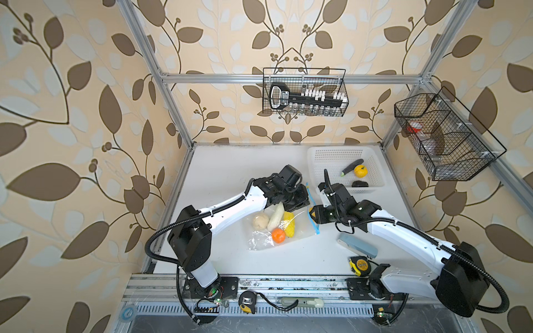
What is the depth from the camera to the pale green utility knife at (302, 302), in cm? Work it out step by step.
True span ≈ 15.4 cm
Opposite edges: (280, 302), (324, 302)
Span in pixels = 324 - 280 = 44 px
Focal length ≈ 200 px
Distance = focal length * true span / span in pixels = 200 * 15.4 / 44 = 70.0 cm
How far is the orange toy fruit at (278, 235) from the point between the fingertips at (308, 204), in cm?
18.0
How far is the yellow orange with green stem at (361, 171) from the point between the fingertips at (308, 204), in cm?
39.7
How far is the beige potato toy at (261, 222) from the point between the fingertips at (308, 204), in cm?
22.4
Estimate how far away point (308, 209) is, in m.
0.790
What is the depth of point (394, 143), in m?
1.197
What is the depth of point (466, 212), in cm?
75.1
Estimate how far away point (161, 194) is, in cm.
98.0
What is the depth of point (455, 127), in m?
0.743
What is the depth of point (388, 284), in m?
0.618
